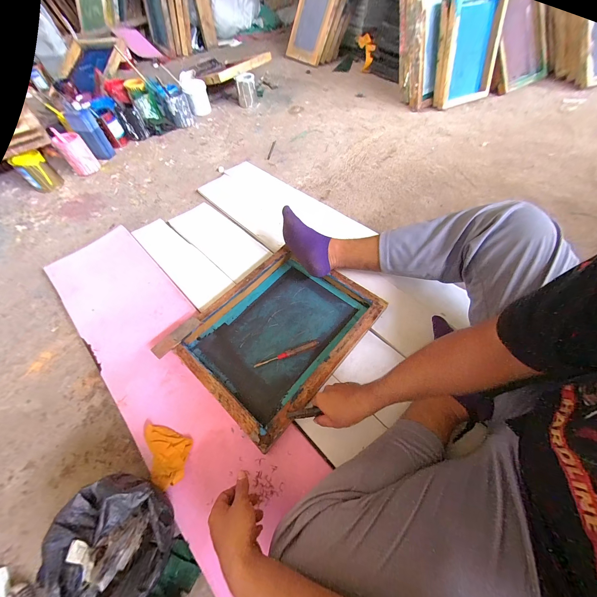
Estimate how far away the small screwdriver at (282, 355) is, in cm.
63.6
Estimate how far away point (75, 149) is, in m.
0.997
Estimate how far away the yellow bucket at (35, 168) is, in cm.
104.5
